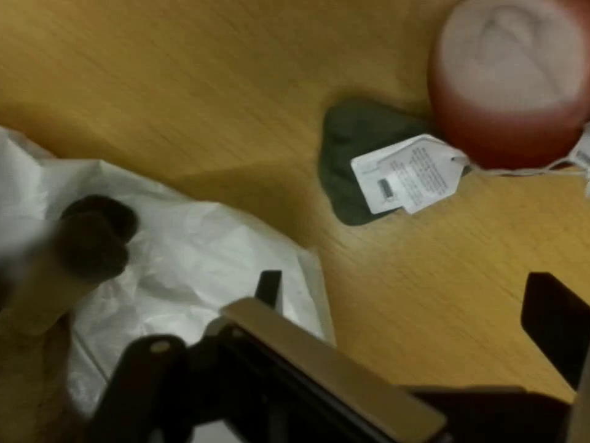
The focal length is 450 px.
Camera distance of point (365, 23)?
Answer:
22 cm.
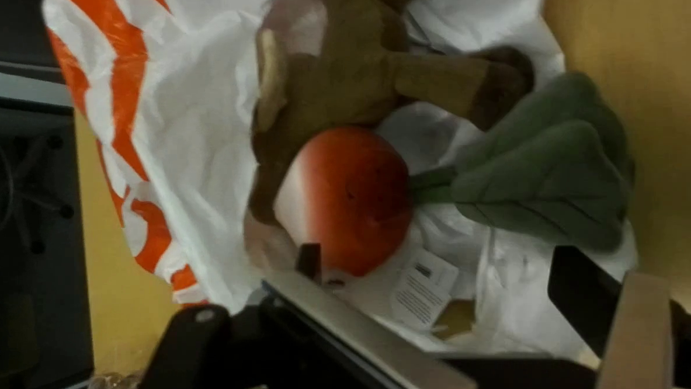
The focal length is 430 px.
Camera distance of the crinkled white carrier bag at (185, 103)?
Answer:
23 cm.
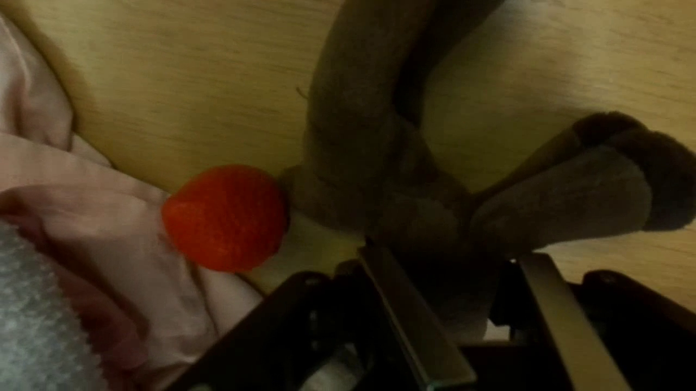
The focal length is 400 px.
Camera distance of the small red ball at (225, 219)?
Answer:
14 cm.
